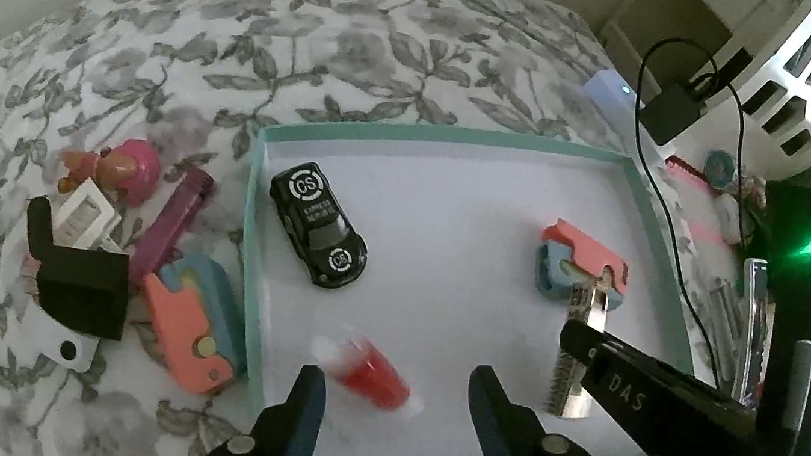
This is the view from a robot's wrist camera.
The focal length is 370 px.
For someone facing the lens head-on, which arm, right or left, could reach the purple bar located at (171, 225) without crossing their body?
right
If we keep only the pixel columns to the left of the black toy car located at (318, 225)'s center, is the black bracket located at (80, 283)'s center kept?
yes
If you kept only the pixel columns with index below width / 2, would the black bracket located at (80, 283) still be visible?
yes
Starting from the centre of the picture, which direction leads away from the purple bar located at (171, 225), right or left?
right
